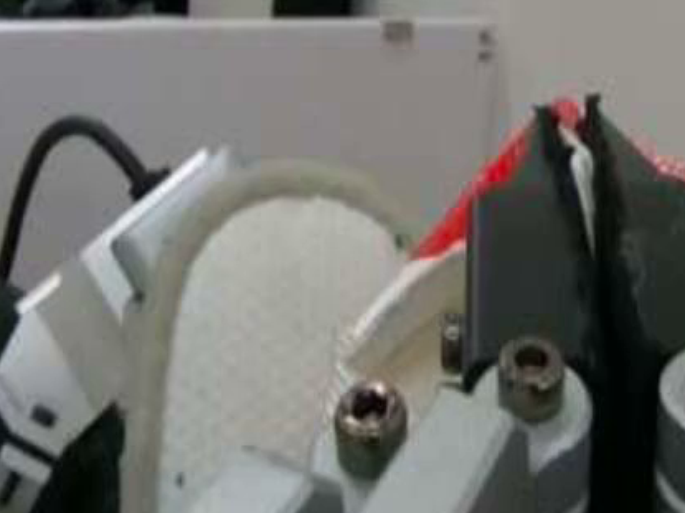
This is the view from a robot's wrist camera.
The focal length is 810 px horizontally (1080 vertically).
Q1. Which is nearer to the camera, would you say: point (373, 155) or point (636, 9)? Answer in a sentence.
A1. Looking at point (373, 155) and point (636, 9), the camera sits closer to point (636, 9).

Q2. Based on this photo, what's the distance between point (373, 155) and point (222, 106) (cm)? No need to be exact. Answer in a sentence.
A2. The Euclidean distance from point (373, 155) to point (222, 106) measures 21 centimetres.

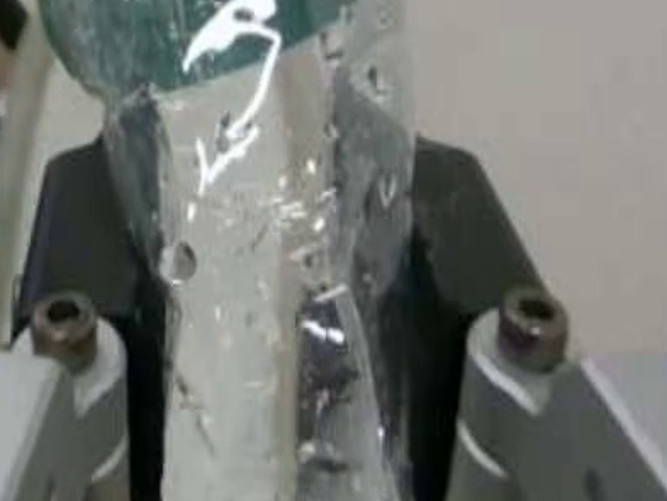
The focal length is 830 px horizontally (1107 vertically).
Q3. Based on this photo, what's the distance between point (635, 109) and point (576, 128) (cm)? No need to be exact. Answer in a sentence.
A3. The Euclidean distance from point (635, 109) to point (576, 128) measures 4 centimetres.

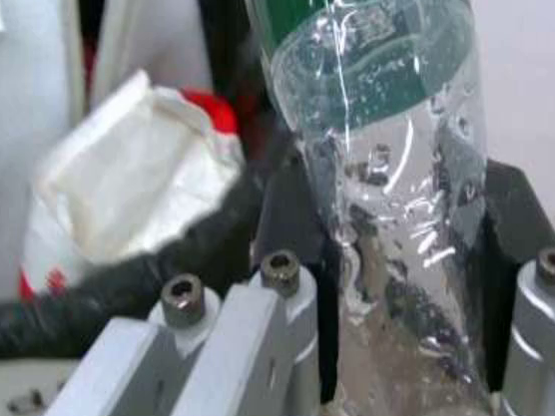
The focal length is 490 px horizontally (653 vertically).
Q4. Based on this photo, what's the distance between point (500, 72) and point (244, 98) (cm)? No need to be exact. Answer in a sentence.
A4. The Euclidean distance from point (500, 72) to point (244, 98) measures 29 centimetres.

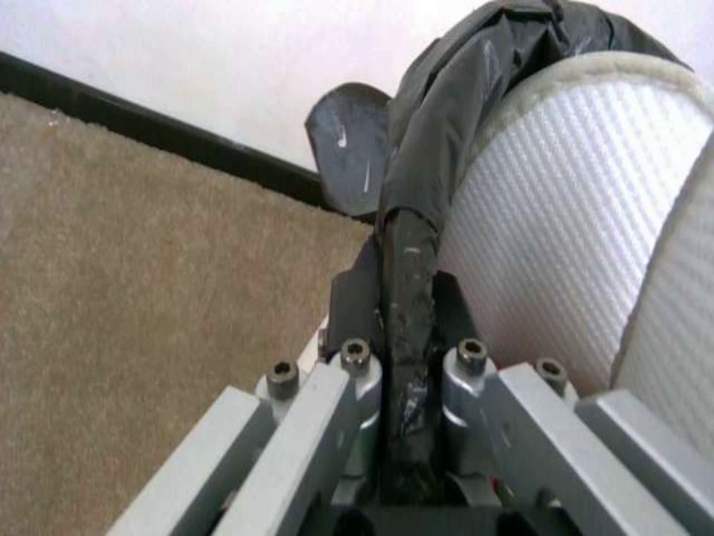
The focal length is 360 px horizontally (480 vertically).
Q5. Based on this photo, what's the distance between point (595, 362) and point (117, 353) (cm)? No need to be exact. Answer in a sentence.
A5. The Euclidean distance from point (595, 362) to point (117, 353) measures 48 centimetres.

